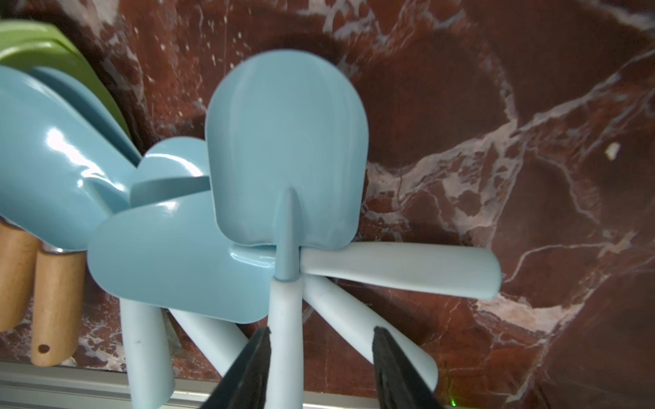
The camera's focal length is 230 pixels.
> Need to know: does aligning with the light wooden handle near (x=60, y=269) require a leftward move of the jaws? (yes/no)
Yes.
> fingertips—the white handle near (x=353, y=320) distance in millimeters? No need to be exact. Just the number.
39
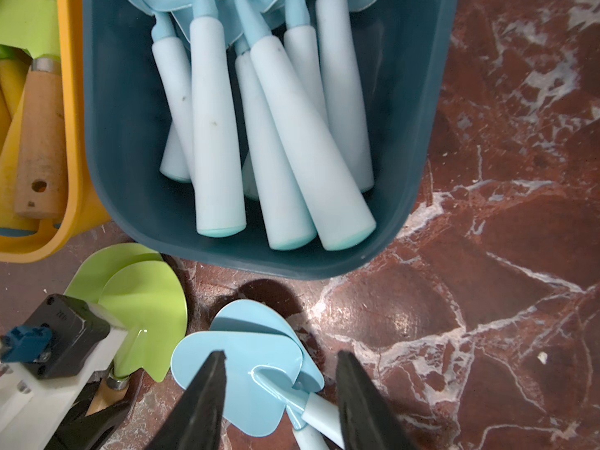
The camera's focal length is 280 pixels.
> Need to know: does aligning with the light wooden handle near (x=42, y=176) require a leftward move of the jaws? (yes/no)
Yes.
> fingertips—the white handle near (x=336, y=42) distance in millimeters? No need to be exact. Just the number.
144
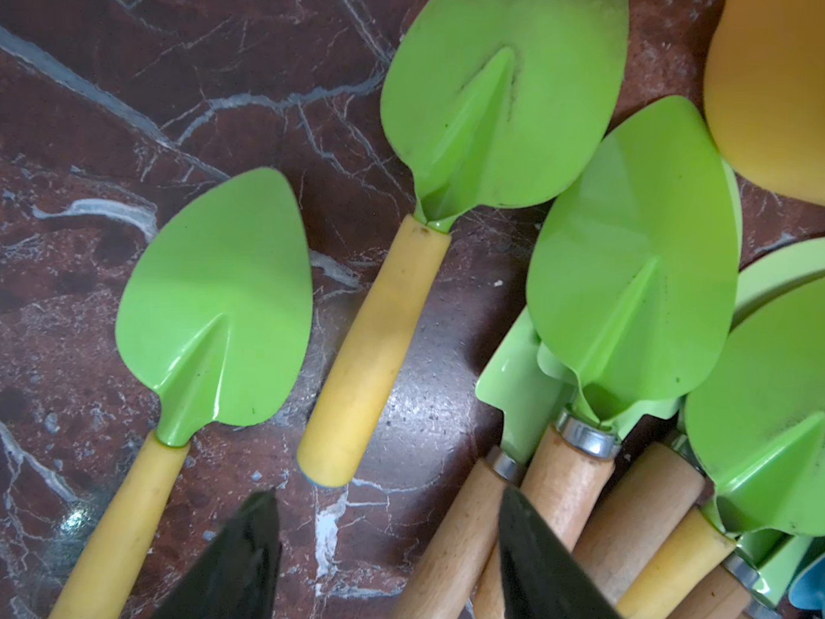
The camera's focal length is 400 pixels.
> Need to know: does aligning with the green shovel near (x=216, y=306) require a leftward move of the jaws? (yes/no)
Yes.
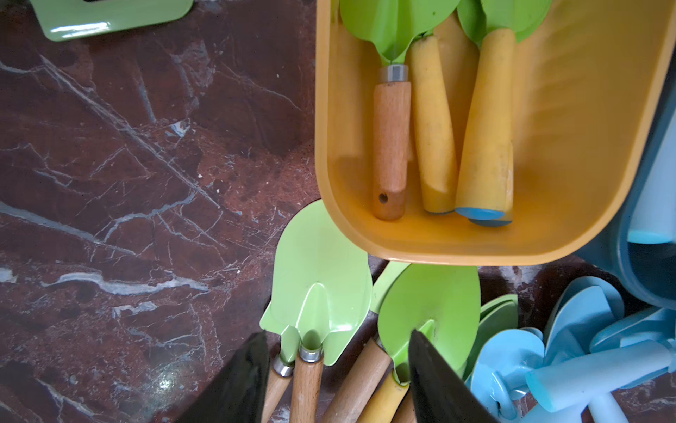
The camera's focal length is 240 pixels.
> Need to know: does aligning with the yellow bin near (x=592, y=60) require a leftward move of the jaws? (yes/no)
No.
